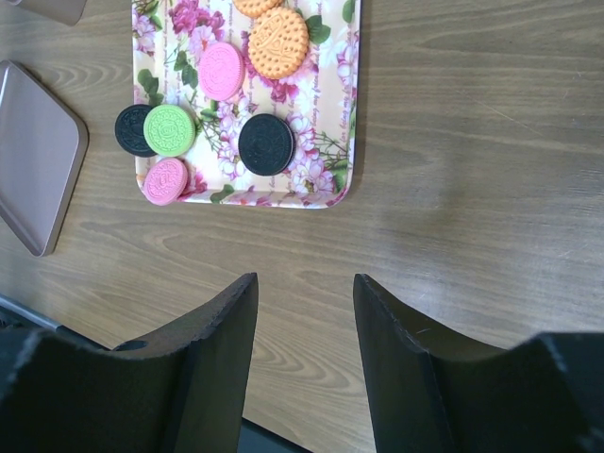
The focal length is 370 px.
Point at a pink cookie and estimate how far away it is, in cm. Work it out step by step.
Location: (221, 65)
Edge pixels: (221, 42), (221, 100)
Size in pixels = 100 - 42 = 58 px
Physical size: about 4.5 cm
Depth = focal length * physical size / size in pixels = 370 * 4.5 / 58 = 28.7 cm
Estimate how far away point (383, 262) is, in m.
0.261
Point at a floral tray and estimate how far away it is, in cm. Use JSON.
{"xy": [173, 30], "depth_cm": 32.4}
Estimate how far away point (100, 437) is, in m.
0.046
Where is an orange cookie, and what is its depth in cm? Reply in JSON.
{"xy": [279, 33], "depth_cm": 26.3}
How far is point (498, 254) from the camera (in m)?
0.227
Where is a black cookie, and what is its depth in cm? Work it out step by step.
Location: (267, 143)
Edge pixels: (267, 114), (267, 176)
Size in pixels = 176 - 114 = 62 px
Physical size: about 4.5 cm
Depth = focal length * physical size / size in pixels = 370 * 4.5 / 62 = 26.9 cm
